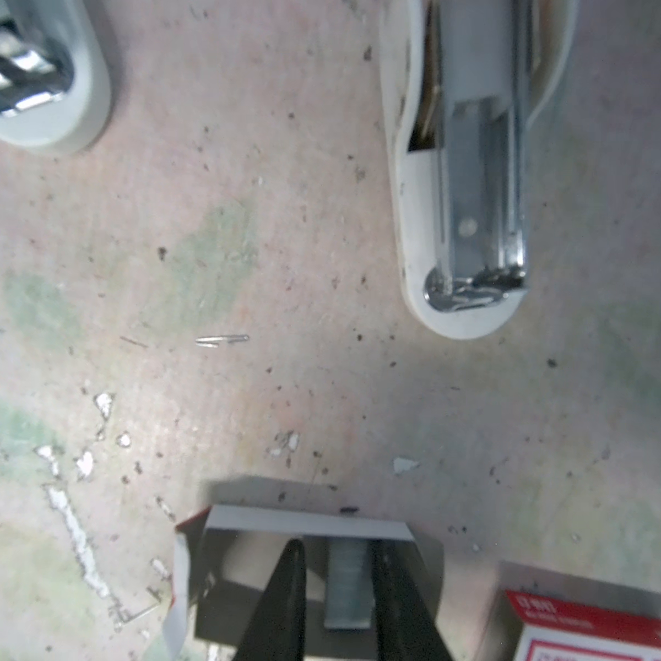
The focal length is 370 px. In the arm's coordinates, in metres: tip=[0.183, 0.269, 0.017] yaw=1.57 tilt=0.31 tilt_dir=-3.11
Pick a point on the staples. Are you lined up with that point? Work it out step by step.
Staples: pixel (348, 590)
Where the gripper would land: (329, 559)
Gap right in the picture ~ 0.004 m
Gap up in the picture ~ -0.005 m
Picture right, in the arm's axes = (cos(yaw), sin(yaw)) = (cos(1.57), sin(1.57)) = (0.001, 1.000)
Picture up, in the arm's axes = (-sin(yaw), cos(yaw)) = (-1.000, 0.001)
Move = gap right * picture right + gap up * picture up = 0.004 * (0.001, 1.000) + (-0.005) * (-1.000, 0.001) = (0.005, 0.004) m
Goal = tip + move = (0.183, 0.269) + (0.005, 0.004) = (0.188, 0.273) m
Distance to move = sqrt(0.005**2 + 0.004**2) = 0.006 m
Lined up (within 0.02 m)? 0.006 < 0.02, so yes
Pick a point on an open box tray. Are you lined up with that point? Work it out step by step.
Open box tray: pixel (304, 522)
Where the gripper would land: (329, 559)
Gap right in the picture ~ -0.006 m
Gap up in the picture ~ 0.008 m
Picture right, in the arm's axes = (cos(yaw), sin(yaw)) = (cos(1.57), sin(1.57)) = (0.001, 1.000)
Picture up, in the arm's axes = (-sin(yaw), cos(yaw)) = (-1.000, 0.001)
Move = gap right * picture right + gap up * picture up = -0.006 * (0.001, 1.000) + 0.008 * (-1.000, 0.001) = (-0.008, -0.006) m
Goal = tip + move = (0.183, 0.269) + (-0.008, -0.006) = (0.175, 0.263) m
Distance to move = sqrt((-0.008)**2 + (-0.006)**2) = 0.010 m
Lined up (within 0.02 m)? 0.010 < 0.02, so yes
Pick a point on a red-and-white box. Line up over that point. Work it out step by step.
Red-and-white box: pixel (597, 630)
Where the gripper would land: (329, 559)
Gap right in the picture ~ 0.069 m
Gap up in the picture ~ -0.018 m
Picture right, in the arm's axes = (cos(yaw), sin(yaw)) = (cos(1.57), sin(1.57)) = (0.001, 1.000)
Picture up, in the arm's axes = (-sin(yaw), cos(yaw)) = (-1.000, 0.001)
Move = gap right * picture right + gap up * picture up = 0.069 * (0.001, 1.000) + (-0.018) * (-1.000, 0.001) = (0.018, 0.069) m
Goal = tip + move = (0.183, 0.269) + (0.018, 0.069) = (0.201, 0.338) m
Distance to move = sqrt(0.018**2 + 0.069**2) = 0.071 m
Lined up before moving (within 0.02 m)? 0.071 >= 0.02, so no
